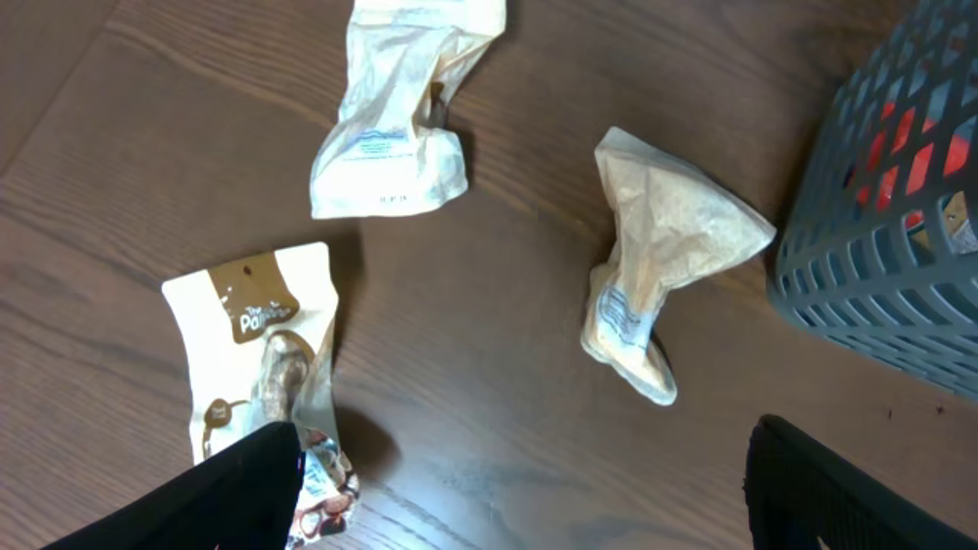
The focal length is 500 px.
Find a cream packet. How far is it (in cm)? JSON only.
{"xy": [691, 231], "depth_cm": 37.6}
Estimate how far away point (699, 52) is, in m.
0.45
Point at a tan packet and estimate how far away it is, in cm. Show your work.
Pixel: (252, 306)
Edge pixels: (192, 416), (330, 390)
Span in pixels = √((330 - 192)² + (416 - 390)²) = 140 px
True span ≈ 11.1 cm
Depth = focal length × true span / span in pixels = 500 × 11.1 / 140 = 39.6 cm
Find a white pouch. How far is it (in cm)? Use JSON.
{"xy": [388, 167], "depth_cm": 37.9}
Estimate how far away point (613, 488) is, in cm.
37.6
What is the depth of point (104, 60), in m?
0.46
